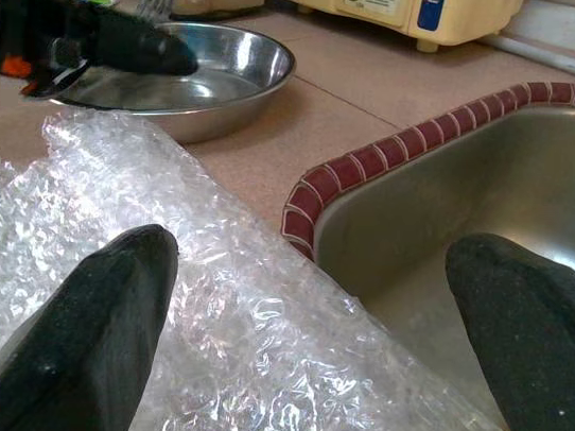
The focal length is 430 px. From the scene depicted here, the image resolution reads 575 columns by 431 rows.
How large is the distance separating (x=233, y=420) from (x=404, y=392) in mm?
37

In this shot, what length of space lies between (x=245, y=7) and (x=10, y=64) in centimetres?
30.5

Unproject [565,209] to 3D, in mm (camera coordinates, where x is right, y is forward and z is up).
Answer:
(238, 365, 5)

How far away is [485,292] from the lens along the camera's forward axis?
8.5cm

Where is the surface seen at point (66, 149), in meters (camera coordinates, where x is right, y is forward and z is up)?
(-0.088, 0.163, 0.026)

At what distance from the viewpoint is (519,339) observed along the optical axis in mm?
75

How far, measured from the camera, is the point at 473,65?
1.203 feet

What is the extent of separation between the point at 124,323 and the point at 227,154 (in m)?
0.177

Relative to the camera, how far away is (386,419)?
0.085 metres

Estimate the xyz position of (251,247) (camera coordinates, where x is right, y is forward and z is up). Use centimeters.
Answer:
(-1.0, 12.2, -0.9)

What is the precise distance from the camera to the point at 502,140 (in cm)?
33.2

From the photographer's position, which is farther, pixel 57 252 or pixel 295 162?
pixel 295 162

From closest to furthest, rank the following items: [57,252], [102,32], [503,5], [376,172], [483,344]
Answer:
[483,344] < [57,252] < [102,32] < [376,172] < [503,5]

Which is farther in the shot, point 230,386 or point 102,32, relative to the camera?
point 102,32

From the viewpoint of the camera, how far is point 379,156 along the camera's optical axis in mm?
251

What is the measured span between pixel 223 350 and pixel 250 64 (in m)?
0.257

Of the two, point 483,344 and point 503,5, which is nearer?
point 483,344

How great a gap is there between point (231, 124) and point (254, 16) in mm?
256

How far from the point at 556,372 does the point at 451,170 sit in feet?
0.834

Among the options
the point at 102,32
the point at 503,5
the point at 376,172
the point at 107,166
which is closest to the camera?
the point at 107,166

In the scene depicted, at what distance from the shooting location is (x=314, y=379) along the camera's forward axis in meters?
0.092

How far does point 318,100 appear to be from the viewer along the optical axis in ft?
0.985

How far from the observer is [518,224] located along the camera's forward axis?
382 millimetres
